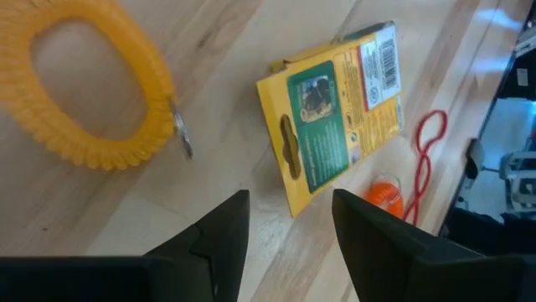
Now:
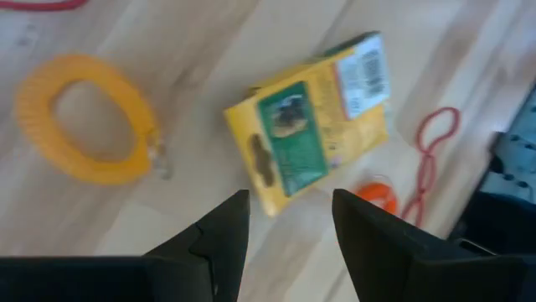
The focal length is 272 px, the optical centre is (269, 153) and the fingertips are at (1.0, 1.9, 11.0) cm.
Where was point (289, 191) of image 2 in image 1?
[312, 186]
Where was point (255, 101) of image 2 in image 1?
[286, 77]
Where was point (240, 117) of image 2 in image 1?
[271, 93]
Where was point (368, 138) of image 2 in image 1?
[383, 132]
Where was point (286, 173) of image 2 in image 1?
[310, 164]
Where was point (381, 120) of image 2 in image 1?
[394, 114]
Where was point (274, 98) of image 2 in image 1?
[303, 76]
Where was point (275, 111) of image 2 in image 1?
[303, 91]
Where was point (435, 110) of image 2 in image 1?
[429, 112]
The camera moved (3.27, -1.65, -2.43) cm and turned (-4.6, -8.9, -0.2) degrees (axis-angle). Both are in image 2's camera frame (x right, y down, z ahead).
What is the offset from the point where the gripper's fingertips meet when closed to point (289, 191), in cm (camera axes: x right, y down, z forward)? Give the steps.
Same point in image 1: (312, 186)
Lens distortion: small
Without the rotation = (312, 186) rotated by (4.6, 8.9, 0.2) degrees = (356, 165)
Parallax in x = 356 - 289 = 67 px
Pixels from centre = 356 - 269 = 87 px
Depth = (focal length * move right - pixels from centre * move ahead) / parallax = (272 * 3.27 - 87 * (-2.43)) / 67 = (889.44 - (-211.41)) / 67 = 1100.85 / 67 = 16.4 cm
Right of the camera = (x - centre x) * depth / focal length = (289 - 269) * 16.4 / 272 = 1.2 cm
Down from the camera = (y - centre y) * depth / focal length = (191 - 153) * 16.4 / 272 = 2.3 cm
From the fingertips = (right, down, depth) - fingertips = (1.2, 2.3, 16.4) - (1.0, 1.9, 11.0) = (0.2, 0.4, 5.4) cm
Would the fingertips close on that exact spot? no
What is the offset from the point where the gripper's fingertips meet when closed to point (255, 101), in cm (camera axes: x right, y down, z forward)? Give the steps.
Same point in image 1: (286, 77)
Lens distortion: small
Without the rotation = (286, 77) rotated by (4.6, 8.9, 0.2) degrees = (331, 51)
Parallax in x = 331 - 255 = 76 px
Pixels from centre = 331 - 269 = 62 px
Depth = (focal length * move right - pixels from centre * move ahead) / parallax = (272 * 3.27 - 62 * (-2.43)) / 76 = (889.44 - (-150.66)) / 76 = 1040.1 / 76 = 13.7 cm
Right of the camera = (x - centre x) * depth / focal length = (255 - 269) * 13.7 / 272 = -0.7 cm
Down from the camera = (y - centre y) * depth / focal length = (101 - 153) * 13.7 / 272 = -2.6 cm
From the fingertips = (right, down, depth) - fingertips = (-0.7, -2.6, 13.7) - (1.0, 1.9, 11.0) = (-1.7, -4.5, 2.7) cm
Would the fingertips close on that exact spot? no
